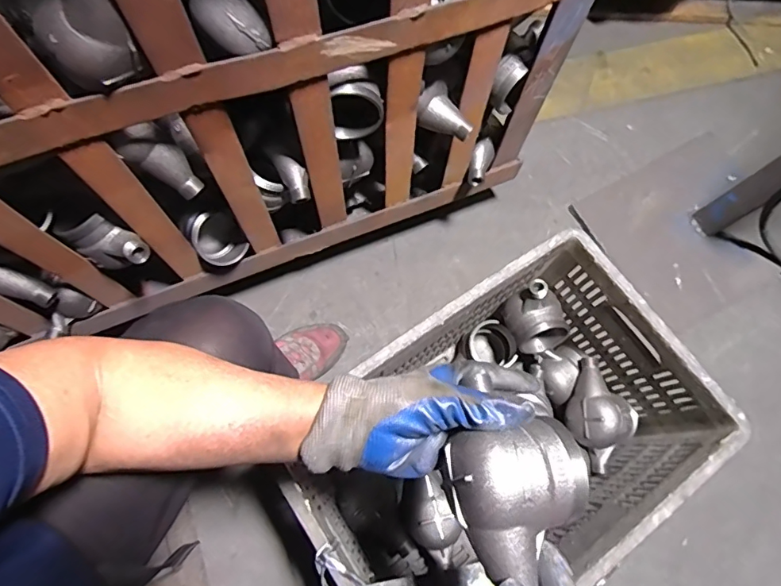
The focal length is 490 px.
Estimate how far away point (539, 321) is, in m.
0.69
